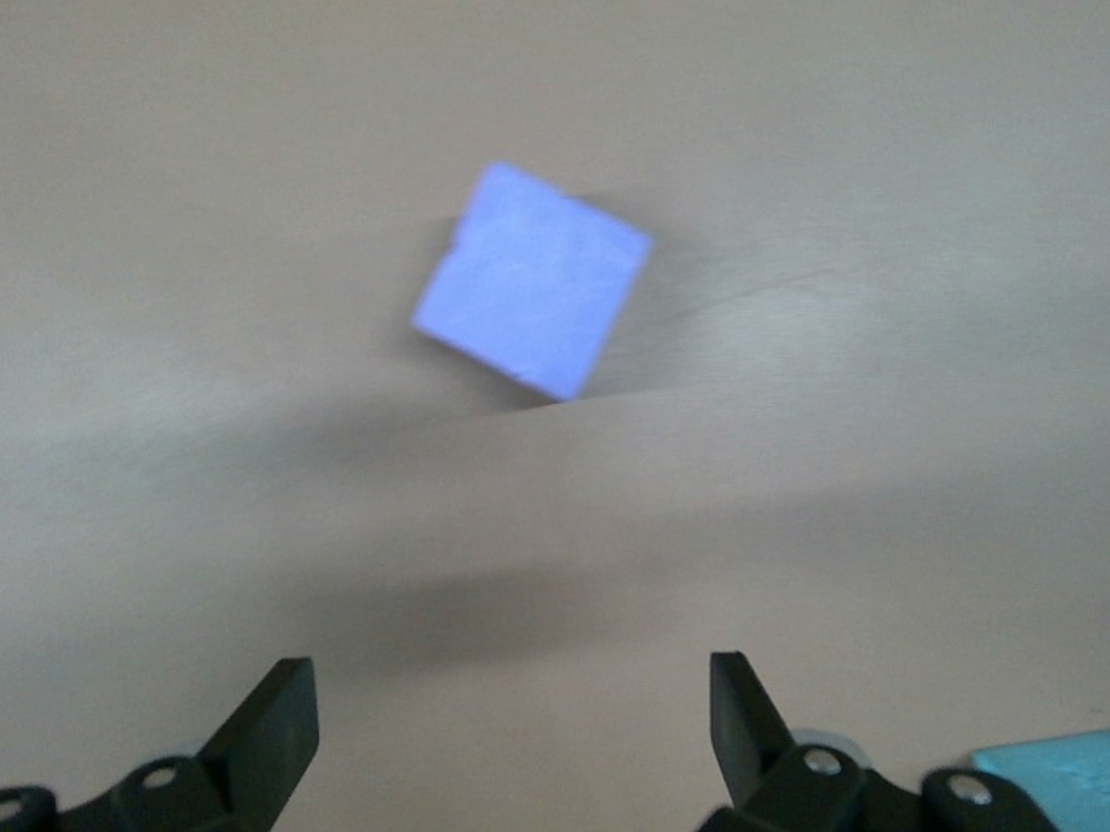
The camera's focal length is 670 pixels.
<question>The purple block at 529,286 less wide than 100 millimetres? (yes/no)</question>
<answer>yes</answer>
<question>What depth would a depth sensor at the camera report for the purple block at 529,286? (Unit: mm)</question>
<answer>~225 millimetres</answer>
